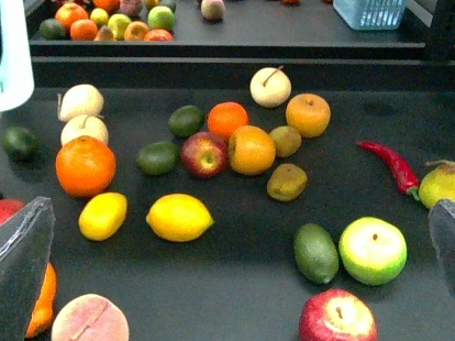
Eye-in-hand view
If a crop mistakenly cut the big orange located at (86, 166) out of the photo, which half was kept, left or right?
right

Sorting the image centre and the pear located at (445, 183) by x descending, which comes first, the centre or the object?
the object

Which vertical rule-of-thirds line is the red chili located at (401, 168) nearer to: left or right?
right

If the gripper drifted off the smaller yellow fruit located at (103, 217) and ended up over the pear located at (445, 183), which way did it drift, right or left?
right

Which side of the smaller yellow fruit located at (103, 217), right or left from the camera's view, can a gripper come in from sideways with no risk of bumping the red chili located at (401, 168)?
left

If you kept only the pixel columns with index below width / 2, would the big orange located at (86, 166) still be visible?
yes

